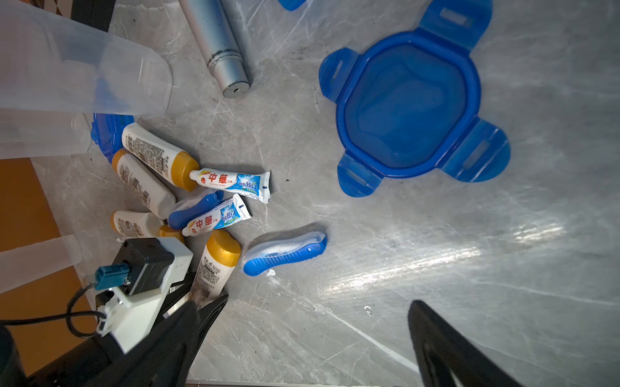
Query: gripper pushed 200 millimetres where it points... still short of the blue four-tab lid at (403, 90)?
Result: no
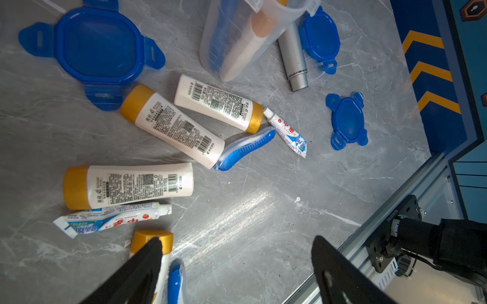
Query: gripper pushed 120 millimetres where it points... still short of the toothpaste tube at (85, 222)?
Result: no
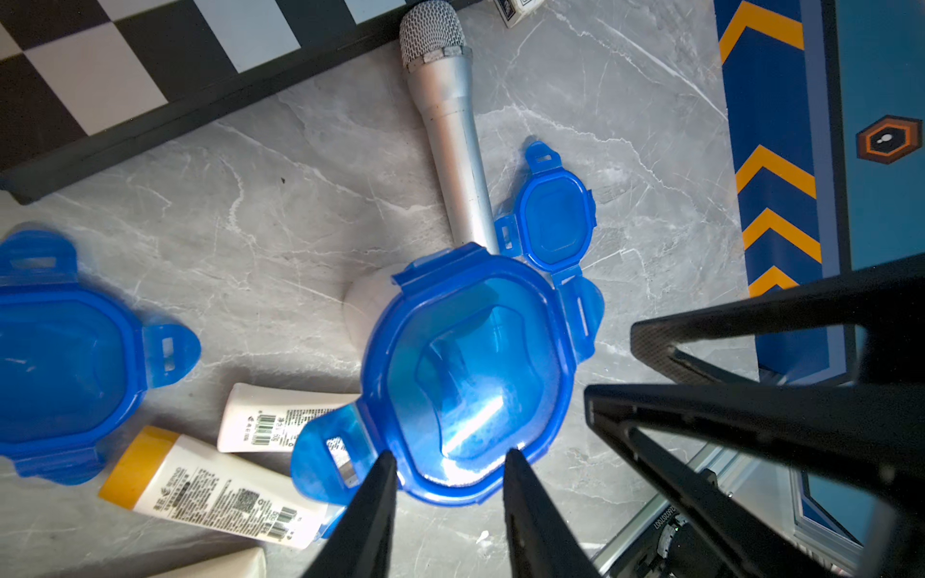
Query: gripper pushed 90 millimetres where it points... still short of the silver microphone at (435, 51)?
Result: yes
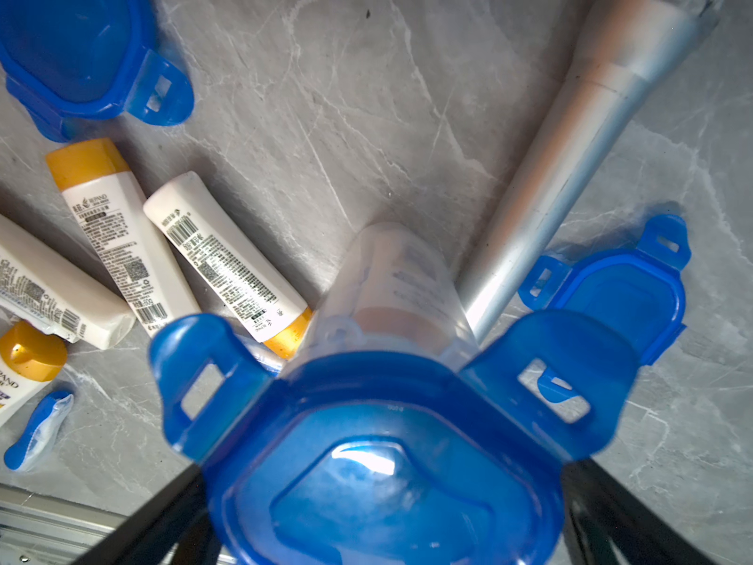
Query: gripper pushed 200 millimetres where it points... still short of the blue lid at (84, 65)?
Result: no
